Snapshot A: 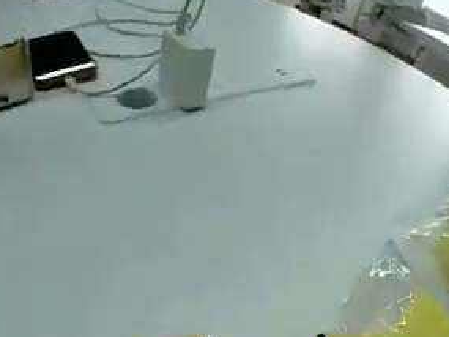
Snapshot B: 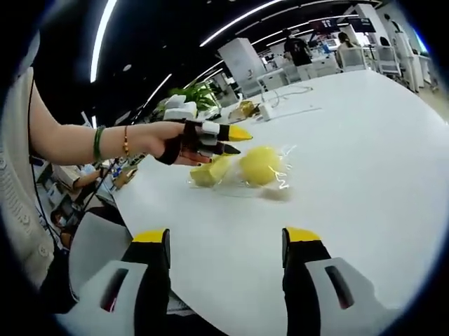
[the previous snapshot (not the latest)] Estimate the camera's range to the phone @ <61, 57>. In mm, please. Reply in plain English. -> It's roughly 350 mm from the lens.
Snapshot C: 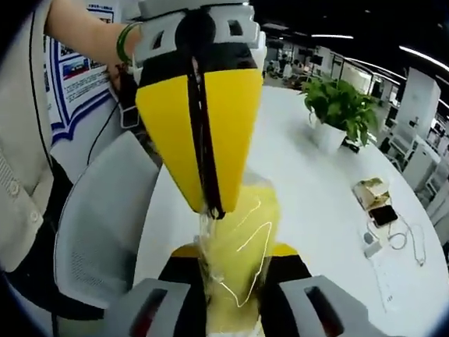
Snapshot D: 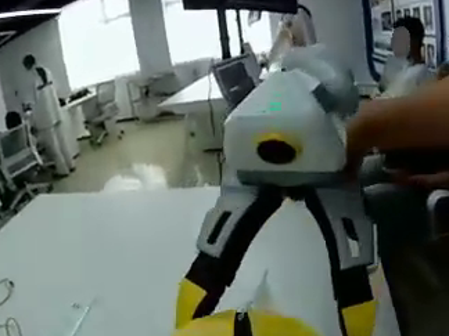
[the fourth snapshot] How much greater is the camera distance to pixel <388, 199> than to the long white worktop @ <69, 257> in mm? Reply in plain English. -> Depth difference is 327 mm.
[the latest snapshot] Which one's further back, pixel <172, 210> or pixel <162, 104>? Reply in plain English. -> Pixel <162, 104> is the farther one.
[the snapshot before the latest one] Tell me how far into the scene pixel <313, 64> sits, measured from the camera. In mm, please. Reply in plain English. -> Roughly 4139 mm.
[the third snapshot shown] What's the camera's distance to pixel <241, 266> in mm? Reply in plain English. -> That's 72 mm.
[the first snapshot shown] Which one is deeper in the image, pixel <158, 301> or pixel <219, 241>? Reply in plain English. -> Pixel <219, 241>.
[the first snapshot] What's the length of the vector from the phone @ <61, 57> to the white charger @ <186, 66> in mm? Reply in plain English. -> About 175 mm.
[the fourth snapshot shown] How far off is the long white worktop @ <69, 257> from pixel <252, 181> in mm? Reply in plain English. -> The distance is about 663 mm.
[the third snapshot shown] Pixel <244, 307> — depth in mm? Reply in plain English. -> Somewhere near 65 mm.
